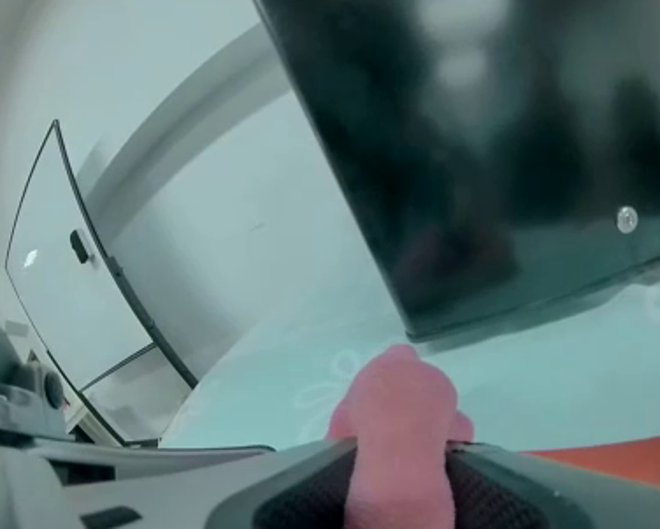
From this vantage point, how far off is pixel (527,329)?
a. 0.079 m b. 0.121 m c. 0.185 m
c

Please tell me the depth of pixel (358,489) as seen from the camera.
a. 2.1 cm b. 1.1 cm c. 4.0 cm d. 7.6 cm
d

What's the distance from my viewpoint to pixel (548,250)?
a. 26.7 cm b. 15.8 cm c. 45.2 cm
b

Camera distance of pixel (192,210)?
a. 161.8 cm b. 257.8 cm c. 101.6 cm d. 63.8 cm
c

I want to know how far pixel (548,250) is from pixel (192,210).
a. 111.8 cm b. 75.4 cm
a

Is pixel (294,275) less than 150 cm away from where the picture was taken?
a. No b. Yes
b

